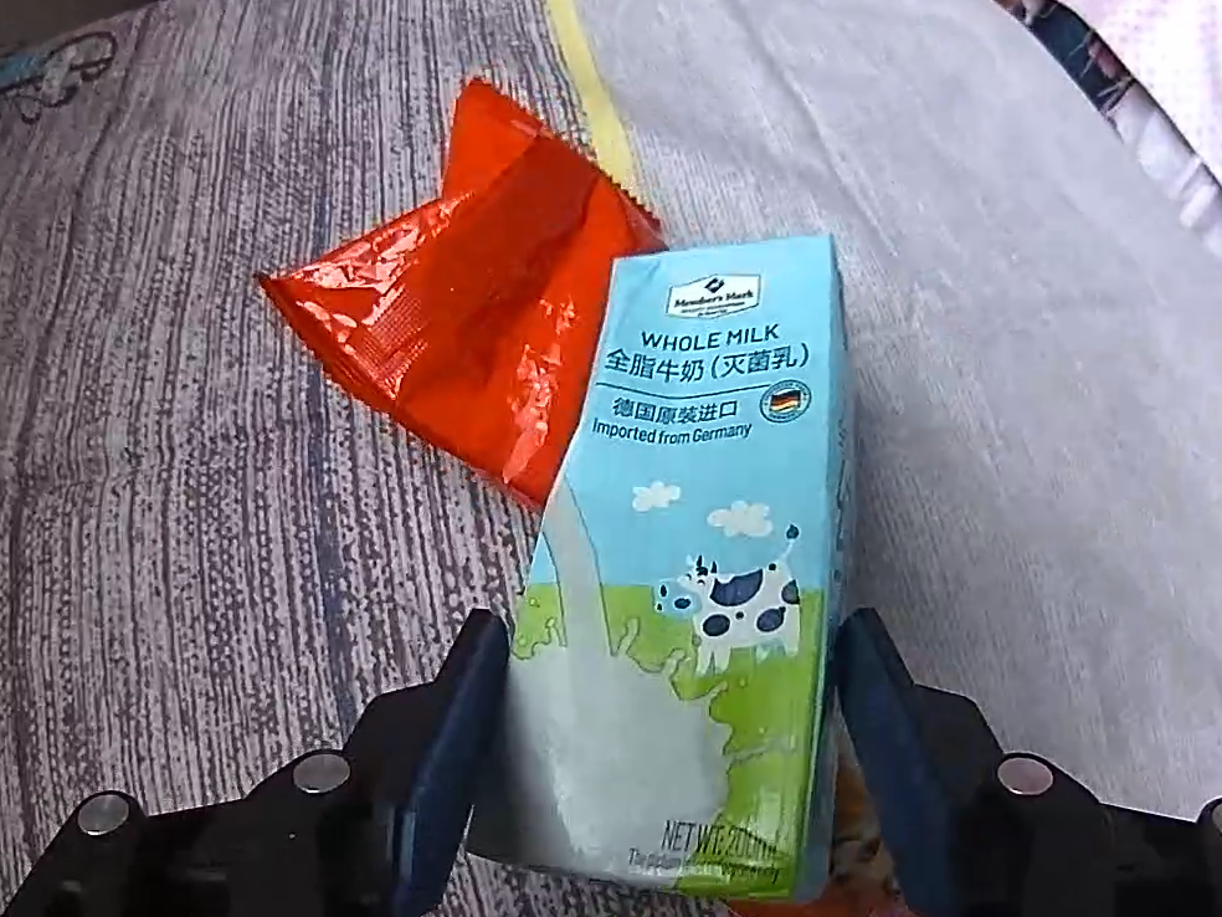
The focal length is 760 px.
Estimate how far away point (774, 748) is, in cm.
9.4
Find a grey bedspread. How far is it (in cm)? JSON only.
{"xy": [70, 503], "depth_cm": 14.2}
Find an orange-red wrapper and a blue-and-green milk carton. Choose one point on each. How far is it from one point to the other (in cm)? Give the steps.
Orange-red wrapper: pixel (455, 305), depth ~ 15.0 cm
Blue-and-green milk carton: pixel (691, 553), depth ~ 11.2 cm
Offset across the image ~ 6.5 cm
Depth offset = 15.0 - 11.2 = 3.8 cm
Total distance = sqrt(offset across the image**2 + depth offset**2) = sqrt(6.5**2 + 3.8**2) = 7.5 cm
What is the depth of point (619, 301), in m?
0.146
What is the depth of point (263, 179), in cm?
19.5
